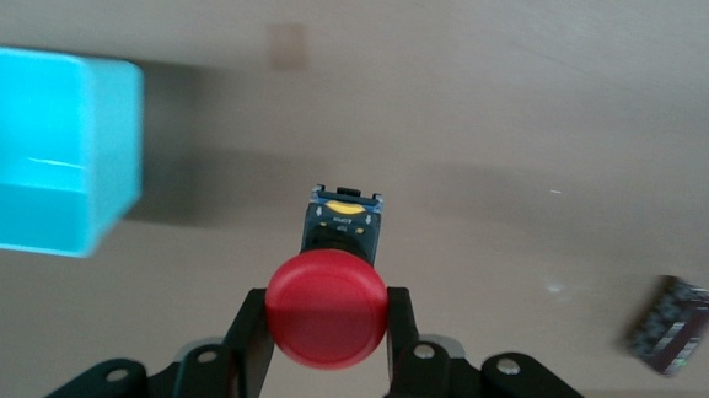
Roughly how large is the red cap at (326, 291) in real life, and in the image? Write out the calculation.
Physical size ≈ 3.6 cm
Edge pixels: (326, 249), (326, 369)
Size in the image = 369 − 249 = 120 px
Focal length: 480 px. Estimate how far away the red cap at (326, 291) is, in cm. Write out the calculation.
Distance = focal length × physical size / size in the image = 480 × 3.6 / 120 = 14.4 cm
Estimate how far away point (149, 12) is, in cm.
29.7
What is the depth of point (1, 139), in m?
0.32
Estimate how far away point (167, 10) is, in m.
0.30
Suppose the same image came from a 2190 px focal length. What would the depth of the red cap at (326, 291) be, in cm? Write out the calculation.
Distance = focal length × physical size / size in the image = 2190 × 3.6 / 120 = 65.7 cm
